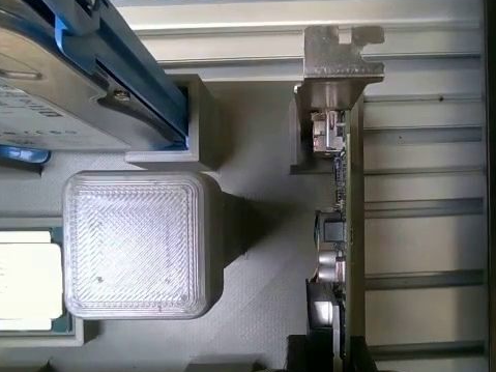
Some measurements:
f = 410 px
[INFO] the translucent white block located at (137, 244) grip opening: 3.1 cm.
[INFO] farther from camera (the translucent white block located at (137, 244) vs the processor chip located at (21, 282)): The processor chip.
